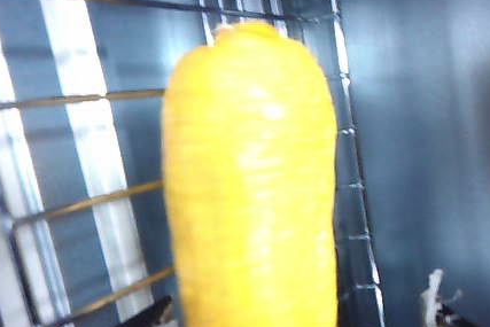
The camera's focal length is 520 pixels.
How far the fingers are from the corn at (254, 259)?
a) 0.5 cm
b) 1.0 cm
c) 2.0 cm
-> c) 2.0 cm
